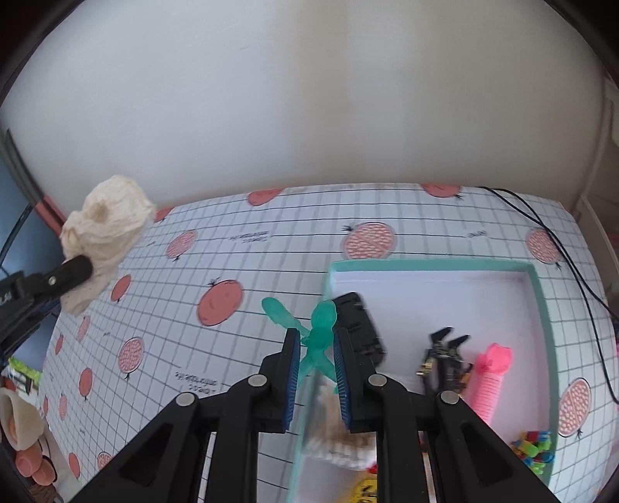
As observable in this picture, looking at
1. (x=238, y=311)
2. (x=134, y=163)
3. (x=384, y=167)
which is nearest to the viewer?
(x=238, y=311)

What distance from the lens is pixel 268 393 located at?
2.95 inches

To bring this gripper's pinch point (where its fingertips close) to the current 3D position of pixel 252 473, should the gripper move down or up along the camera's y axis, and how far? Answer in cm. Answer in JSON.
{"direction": "down", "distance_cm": 1.7}

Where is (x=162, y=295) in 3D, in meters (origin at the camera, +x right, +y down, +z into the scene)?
(-0.239, 0.035, 0.323)

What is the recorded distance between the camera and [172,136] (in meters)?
0.390

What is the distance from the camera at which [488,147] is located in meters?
0.274

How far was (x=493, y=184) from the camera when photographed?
1.048ft

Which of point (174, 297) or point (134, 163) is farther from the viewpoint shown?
point (134, 163)

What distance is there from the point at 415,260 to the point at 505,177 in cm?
30.3

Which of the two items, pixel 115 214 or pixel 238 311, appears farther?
pixel 238 311

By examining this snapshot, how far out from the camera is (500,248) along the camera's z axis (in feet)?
0.746

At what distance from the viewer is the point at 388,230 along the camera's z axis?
285 mm

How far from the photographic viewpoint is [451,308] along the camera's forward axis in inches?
8.07

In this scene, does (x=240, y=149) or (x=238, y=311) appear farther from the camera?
(x=240, y=149)

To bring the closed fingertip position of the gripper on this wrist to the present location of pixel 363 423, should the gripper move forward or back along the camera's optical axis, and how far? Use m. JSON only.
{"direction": "back", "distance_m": 0.064}

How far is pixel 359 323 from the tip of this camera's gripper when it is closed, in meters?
0.079

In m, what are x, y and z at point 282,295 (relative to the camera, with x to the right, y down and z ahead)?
(-0.034, 0.025, 0.269)

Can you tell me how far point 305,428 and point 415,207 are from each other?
0.956 ft

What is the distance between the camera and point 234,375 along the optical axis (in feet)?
0.739

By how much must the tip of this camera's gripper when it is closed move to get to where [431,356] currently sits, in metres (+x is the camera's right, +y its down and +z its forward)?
(0.091, 0.028, 0.032)

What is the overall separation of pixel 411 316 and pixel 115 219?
25.5cm

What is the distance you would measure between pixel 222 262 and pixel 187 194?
1.075 ft

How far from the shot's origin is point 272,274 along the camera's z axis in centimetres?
29.0

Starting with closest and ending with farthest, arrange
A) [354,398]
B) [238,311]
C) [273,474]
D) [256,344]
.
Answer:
[354,398], [273,474], [256,344], [238,311]

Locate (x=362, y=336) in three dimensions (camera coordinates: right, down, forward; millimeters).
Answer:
(41, 52, 192)

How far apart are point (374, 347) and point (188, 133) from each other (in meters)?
0.508
